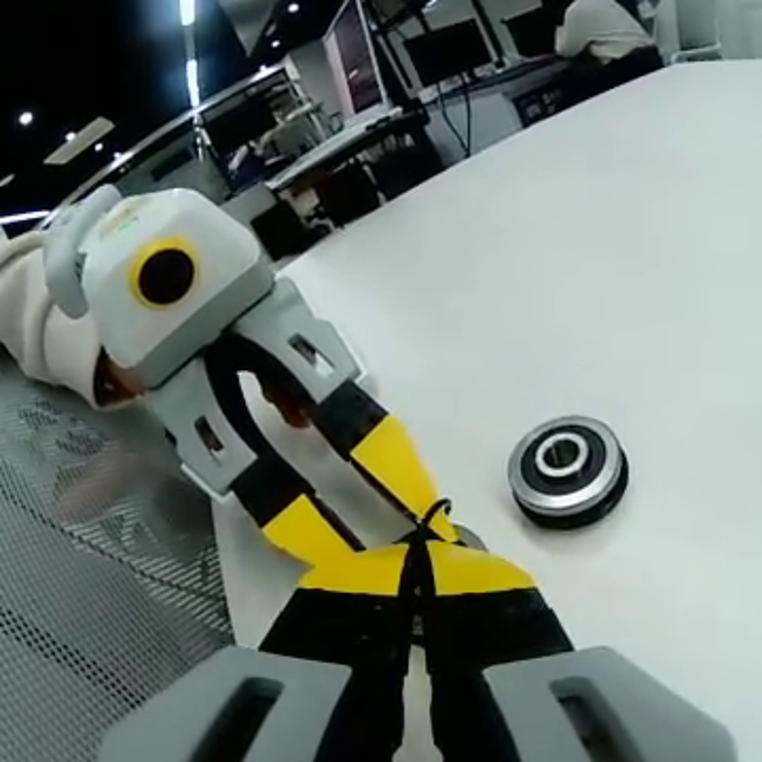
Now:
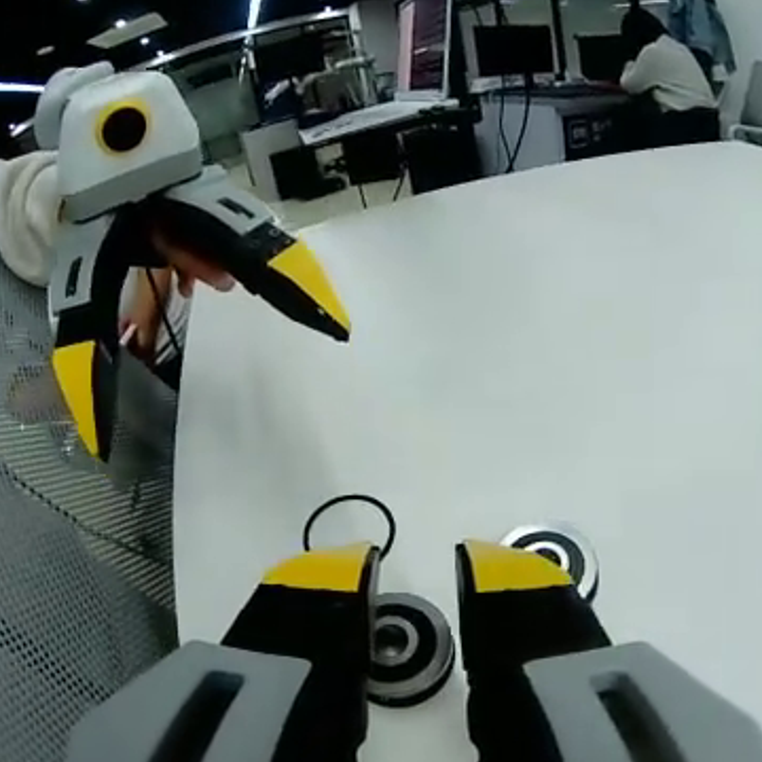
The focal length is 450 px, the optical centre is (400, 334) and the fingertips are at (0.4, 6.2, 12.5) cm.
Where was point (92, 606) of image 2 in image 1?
[160, 641]
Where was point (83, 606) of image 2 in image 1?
[152, 641]
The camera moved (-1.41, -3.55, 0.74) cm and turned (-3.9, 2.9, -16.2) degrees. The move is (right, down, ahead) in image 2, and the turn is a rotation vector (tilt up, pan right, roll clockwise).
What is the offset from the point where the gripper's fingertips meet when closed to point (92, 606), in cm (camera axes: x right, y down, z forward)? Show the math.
Same point in image 1: (160, 641)
Lens distortion: too large to triangulate
Depth by eye ≈ 14.3 cm
Right of the camera ≈ -14.3 cm
Down from the camera ≈ 12.7 cm
From the fingertips = (right, down, depth) − fingertips = (-14.3, 12.7, 14.3) − (0.4, 6.2, 12.5) = (-14.7, 6.5, 1.8) cm
Between the fingers? no
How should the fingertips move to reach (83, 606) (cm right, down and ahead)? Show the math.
Same point in image 1: (152, 641)
Lens distortion: too large to triangulate
Depth by eye ≈ 13.9 cm
Right of the camera ≈ -14.5 cm
Down from the camera ≈ 12.5 cm
From the fingertips = (right, down, depth) − fingertips = (-14.5, 12.5, 13.9) − (0.4, 6.2, 12.5) = (-14.9, 6.3, 1.4) cm
Between the fingers? no
